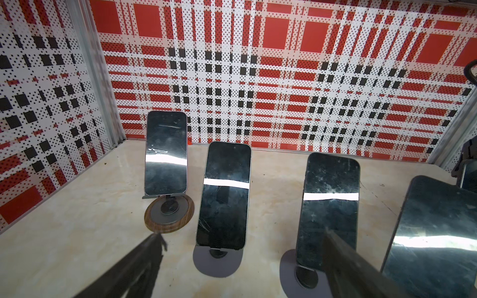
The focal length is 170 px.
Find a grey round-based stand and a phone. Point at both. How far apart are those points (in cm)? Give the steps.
Grey round-based stand: pixel (217, 264), depth ≈ 26.7 cm
Phone: pixel (224, 204), depth ≈ 24.6 cm
Difference across the image ≈ 9.7 cm
Depth difference = 26.7 - 24.6 = 2.1 cm
Straight-line distance = √(difference across the image² + depth difference²) = √(9.7² + 2.1²) = 9.9 cm
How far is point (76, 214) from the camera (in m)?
0.326
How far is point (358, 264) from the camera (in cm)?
6.9
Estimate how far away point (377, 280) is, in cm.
6.1
